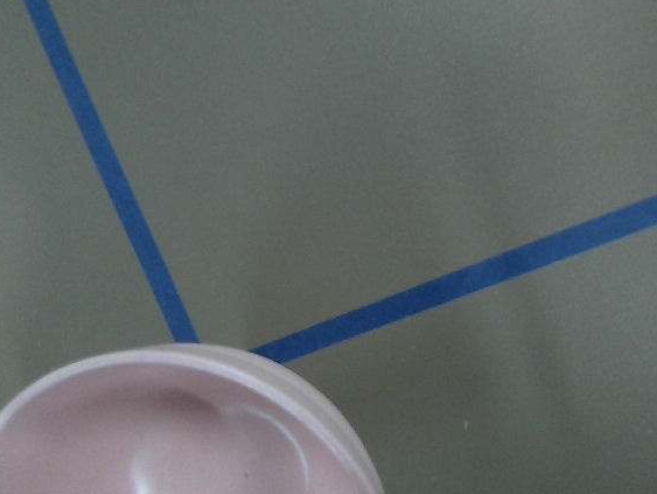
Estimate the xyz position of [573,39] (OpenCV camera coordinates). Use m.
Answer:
(0.085, -0.072, 0.186)

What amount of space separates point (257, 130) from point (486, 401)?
13.6cm

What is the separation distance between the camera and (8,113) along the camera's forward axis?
8.95 inches

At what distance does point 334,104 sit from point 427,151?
0.039 m

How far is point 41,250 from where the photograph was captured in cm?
23.0

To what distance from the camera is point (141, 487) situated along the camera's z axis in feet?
0.628

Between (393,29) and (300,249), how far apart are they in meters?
0.088

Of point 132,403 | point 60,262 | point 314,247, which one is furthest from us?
point 60,262

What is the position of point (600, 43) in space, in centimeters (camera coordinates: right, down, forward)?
(9.4, -7.0, 18.5)

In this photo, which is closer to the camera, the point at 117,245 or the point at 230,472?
the point at 230,472

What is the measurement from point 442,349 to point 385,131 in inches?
3.37

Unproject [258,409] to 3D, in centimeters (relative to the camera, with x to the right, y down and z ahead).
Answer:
(-2.5, 5.7, 18.9)

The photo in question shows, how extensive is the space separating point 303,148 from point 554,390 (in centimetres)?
13.1

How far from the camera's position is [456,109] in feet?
0.636

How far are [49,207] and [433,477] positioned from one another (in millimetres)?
192

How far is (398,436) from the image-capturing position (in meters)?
0.212

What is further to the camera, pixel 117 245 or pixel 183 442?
pixel 117 245

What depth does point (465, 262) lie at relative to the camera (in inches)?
7.84

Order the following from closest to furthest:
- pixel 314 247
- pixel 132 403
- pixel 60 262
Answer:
pixel 132 403
pixel 314 247
pixel 60 262

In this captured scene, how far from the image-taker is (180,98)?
213 millimetres

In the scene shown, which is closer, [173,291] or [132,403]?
[132,403]

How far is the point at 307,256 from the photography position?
0.208 meters

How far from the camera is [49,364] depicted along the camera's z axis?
23.5cm
